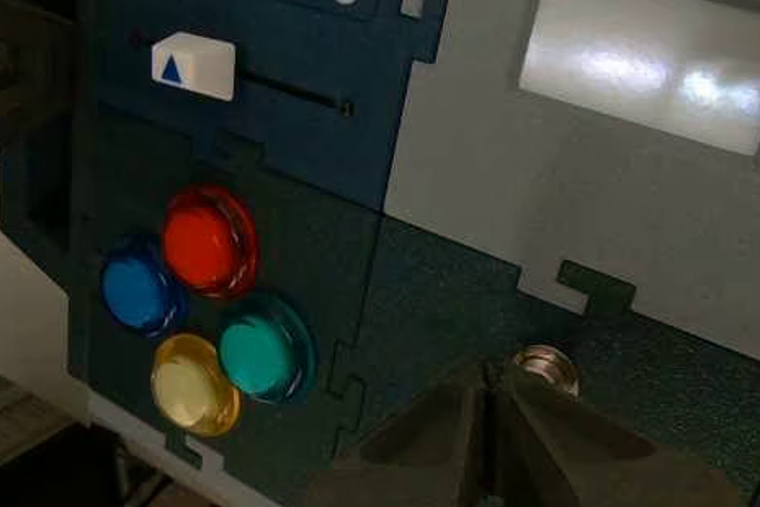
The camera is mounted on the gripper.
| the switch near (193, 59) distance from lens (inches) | 7 |
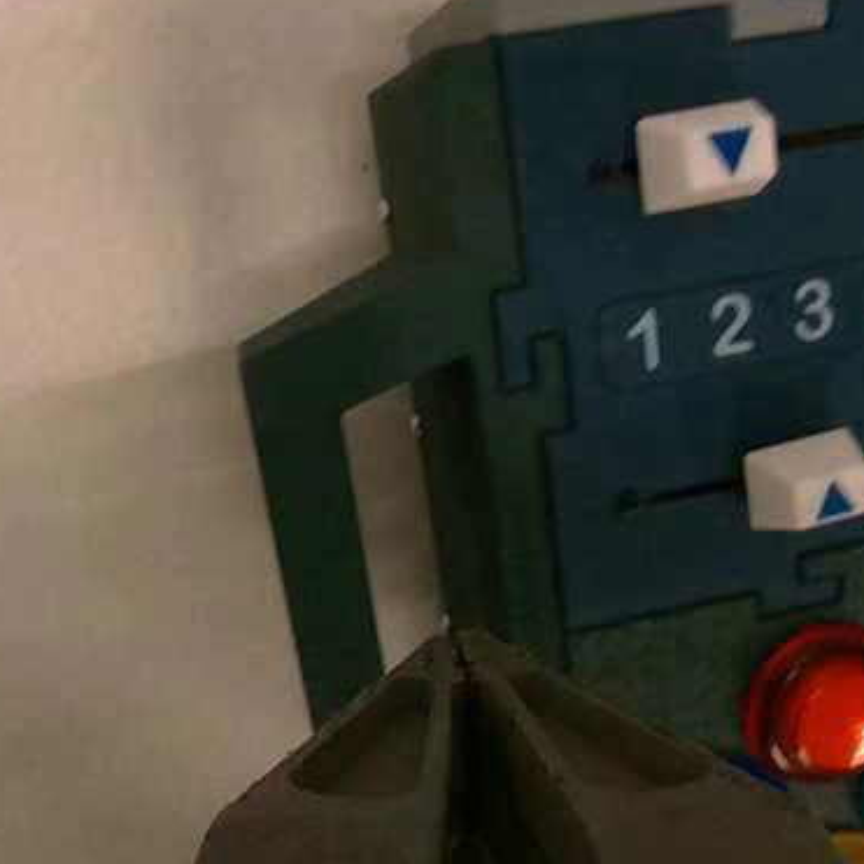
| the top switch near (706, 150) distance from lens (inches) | 6 |
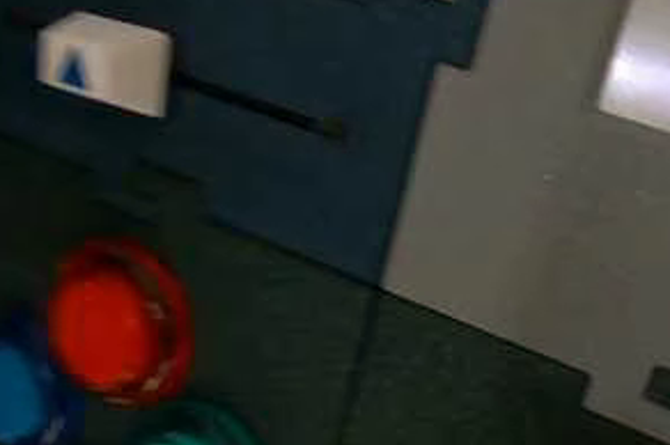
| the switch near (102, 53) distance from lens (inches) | 6 |
